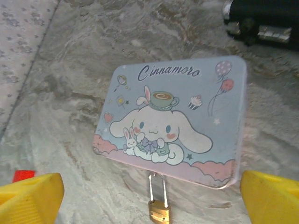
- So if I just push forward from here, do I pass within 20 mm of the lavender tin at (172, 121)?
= no
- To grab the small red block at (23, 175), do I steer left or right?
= left
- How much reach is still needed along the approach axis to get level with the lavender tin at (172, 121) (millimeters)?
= 101
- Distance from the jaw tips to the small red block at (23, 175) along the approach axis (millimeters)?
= 229
